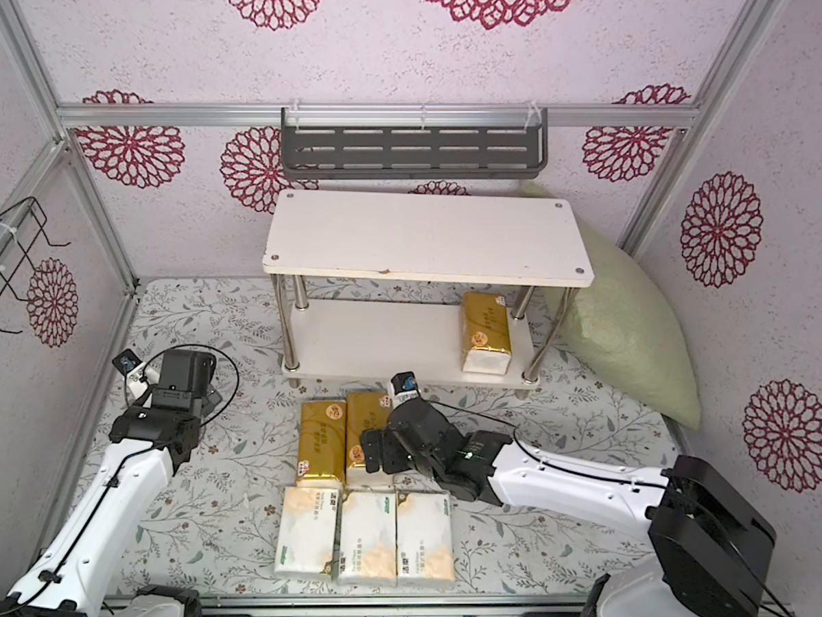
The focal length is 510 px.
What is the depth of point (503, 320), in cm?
98.9
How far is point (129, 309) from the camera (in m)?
1.234
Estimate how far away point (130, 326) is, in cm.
117.8
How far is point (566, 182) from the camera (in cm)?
110.4
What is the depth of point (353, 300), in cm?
120.9
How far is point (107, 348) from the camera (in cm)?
117.3
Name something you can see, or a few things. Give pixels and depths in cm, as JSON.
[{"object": "white two-tier shelf", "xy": [536, 239], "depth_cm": 81.3}]
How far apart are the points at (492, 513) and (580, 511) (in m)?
0.374
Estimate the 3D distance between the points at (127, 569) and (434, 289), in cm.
84.5
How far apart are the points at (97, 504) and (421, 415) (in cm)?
37.2
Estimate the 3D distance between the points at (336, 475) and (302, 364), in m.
0.243
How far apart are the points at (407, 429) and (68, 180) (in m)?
0.853
